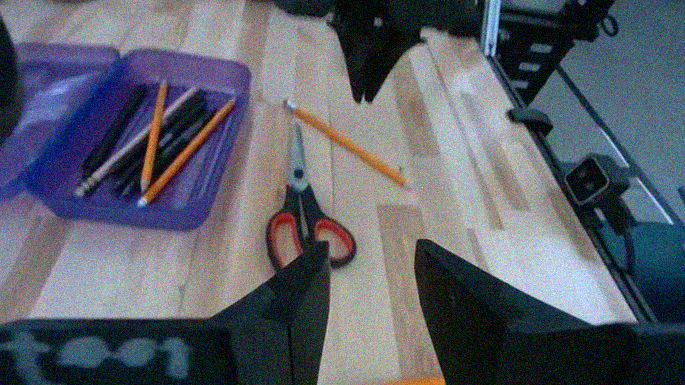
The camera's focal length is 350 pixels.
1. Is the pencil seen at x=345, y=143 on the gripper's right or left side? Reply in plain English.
Compared with the jaws, the pencil seen at x=345, y=143 is off to the left.
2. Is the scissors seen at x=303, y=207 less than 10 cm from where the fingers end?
No
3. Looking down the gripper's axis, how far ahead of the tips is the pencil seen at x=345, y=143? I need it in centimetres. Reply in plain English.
The pencil seen at x=345, y=143 lies ahead of the gripper tips, along the gripper axis, by 29 cm.
